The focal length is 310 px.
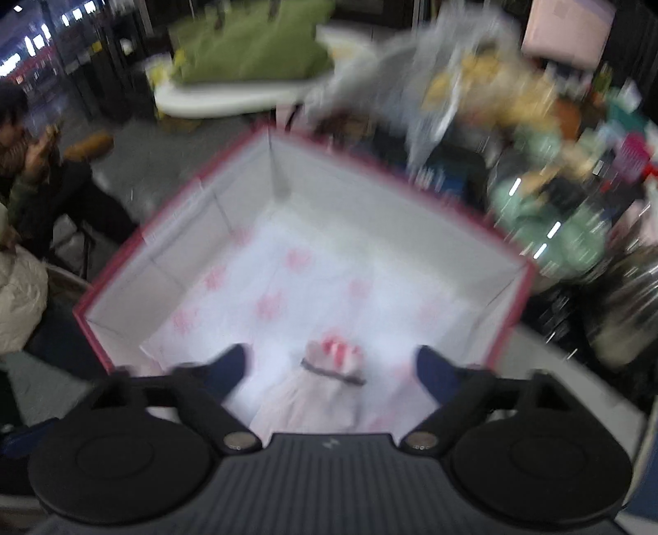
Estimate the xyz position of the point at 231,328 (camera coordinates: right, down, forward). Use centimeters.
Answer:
(-9.6, 3.9, 27.6)

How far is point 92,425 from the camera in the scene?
5.1 cm

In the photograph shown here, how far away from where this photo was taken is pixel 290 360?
10.29 inches

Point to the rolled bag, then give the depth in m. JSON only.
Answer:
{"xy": [324, 395], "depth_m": 0.238}

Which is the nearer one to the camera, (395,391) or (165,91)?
(395,391)

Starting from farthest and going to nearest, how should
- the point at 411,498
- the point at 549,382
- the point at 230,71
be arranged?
the point at 230,71 > the point at 549,382 > the point at 411,498

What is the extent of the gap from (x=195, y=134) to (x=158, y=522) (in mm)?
2101

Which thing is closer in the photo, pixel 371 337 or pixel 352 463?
pixel 352 463

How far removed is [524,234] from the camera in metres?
0.241

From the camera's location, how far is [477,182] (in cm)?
33.7

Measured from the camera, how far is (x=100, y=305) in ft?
0.705

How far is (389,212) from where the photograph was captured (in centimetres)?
25.9

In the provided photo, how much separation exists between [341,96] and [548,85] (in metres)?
0.367

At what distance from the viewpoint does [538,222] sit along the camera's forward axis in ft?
0.783

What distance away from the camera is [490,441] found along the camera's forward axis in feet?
0.171

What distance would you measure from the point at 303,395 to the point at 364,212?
17.1 centimetres

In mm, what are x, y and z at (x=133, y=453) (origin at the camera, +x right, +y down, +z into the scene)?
(-41, 35, 47)

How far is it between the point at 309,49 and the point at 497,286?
0.568 meters
